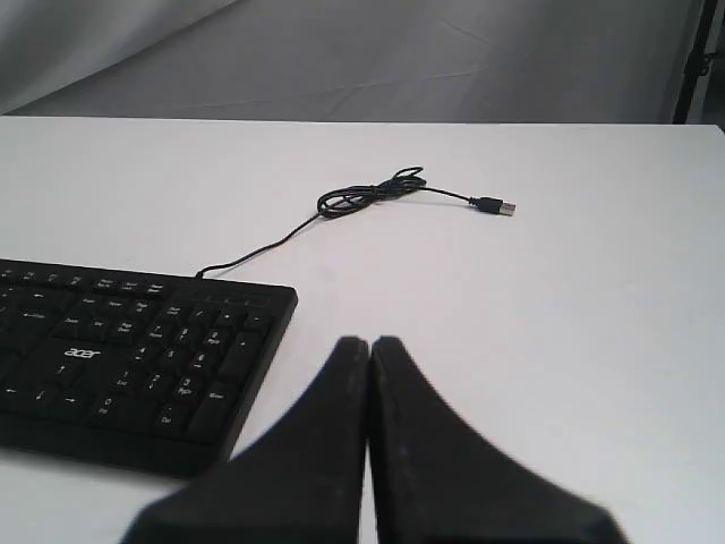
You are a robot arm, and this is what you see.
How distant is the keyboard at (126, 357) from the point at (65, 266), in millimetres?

121 millimeters

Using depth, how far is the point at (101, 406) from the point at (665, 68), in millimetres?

1074 millimeters

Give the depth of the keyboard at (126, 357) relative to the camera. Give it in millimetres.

334 millimeters

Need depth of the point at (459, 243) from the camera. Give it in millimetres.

466 millimeters

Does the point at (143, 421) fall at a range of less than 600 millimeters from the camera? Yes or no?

yes

